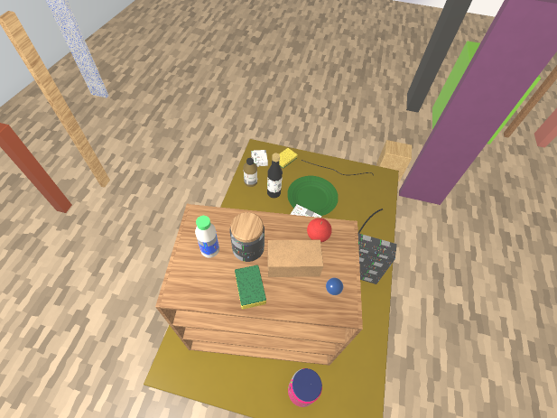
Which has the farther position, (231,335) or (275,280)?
(231,335)

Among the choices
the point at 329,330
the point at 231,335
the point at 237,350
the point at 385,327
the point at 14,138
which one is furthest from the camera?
the point at 14,138

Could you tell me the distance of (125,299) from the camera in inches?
81.33

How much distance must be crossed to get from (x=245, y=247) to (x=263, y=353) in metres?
0.513

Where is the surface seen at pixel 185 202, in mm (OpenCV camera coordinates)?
(-690, -48, 2497)

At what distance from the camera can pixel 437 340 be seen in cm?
201.0

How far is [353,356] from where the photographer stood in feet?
3.647

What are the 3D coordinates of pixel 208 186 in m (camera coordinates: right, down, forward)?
(-0.543, -0.174, 2.593)

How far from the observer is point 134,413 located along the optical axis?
1729 mm

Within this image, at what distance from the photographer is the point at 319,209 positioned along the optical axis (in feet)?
4.724

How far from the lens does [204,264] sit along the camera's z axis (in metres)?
0.810

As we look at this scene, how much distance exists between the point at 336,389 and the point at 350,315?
0.441 metres

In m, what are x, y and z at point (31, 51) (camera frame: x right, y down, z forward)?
(-1.249, -0.793, 1.704)

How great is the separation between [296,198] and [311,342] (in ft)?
2.130

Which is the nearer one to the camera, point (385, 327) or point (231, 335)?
point (231, 335)

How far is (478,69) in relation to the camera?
1730mm

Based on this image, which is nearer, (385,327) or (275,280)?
(275,280)

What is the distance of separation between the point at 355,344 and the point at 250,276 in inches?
22.59

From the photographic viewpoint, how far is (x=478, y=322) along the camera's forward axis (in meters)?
2.084

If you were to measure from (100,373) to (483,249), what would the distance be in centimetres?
255.4

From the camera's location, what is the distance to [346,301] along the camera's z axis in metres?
0.774

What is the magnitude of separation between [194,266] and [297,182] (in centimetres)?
79.1

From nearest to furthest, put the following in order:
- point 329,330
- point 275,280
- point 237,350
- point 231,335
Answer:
point 275,280 → point 329,330 → point 231,335 → point 237,350
